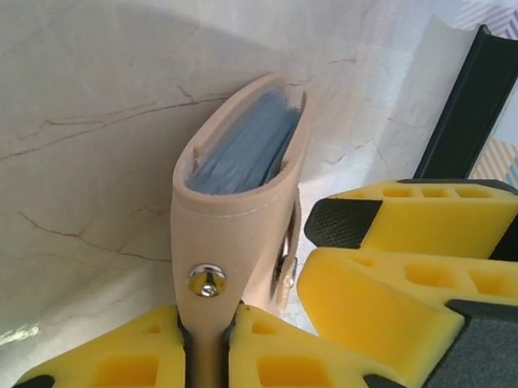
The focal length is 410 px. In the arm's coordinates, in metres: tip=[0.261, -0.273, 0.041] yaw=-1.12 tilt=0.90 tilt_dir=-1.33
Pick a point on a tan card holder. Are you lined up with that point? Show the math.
Tan card holder: at (236, 211)
Where the gripper would land, going straight down: (128, 275)
Gap right in the image ~ 0.009 m
Gap up in the image ~ 0.031 m
Image right, in the arm's axes = (cos(yaw), sin(yaw)) = (cos(-1.12), sin(-1.12)) = (0.436, -0.900)
Image up, in the arm's axes = (-sin(yaw), cos(yaw)) = (0.900, 0.436)
Move = gap right * image right + gap up * image up = 0.009 * (0.436, -0.900) + 0.031 * (0.900, 0.436) = (0.032, 0.005) m
New position = tip + move = (0.261, -0.273) + (0.032, 0.005) = (0.293, -0.268) m
Distance to move = sqrt(0.032**2 + 0.005**2) = 0.032 m
Lined up (within 0.02 m)? 0.032 >= 0.02, so no
